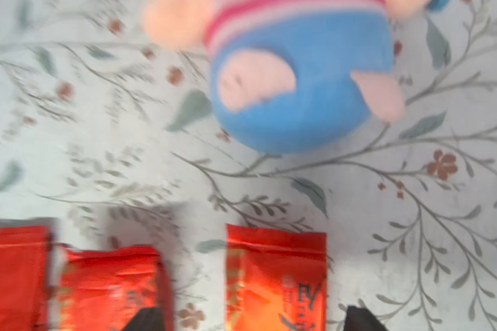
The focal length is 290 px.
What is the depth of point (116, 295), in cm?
14.8
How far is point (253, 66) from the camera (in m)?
0.11
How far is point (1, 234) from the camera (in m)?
0.18
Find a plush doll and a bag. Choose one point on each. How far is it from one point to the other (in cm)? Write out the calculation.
Plush doll: pixel (286, 3), depth ≈ 11.0 cm
Bag: pixel (275, 320), depth ≈ 14.9 cm
Offset in the image plane ≈ 13.2 cm
Depth offset = 14.9 - 11.0 = 3.9 cm
Straight-line distance = √(offset in the image plane² + depth offset²) = √(13.2² + 3.9²) = 13.8 cm
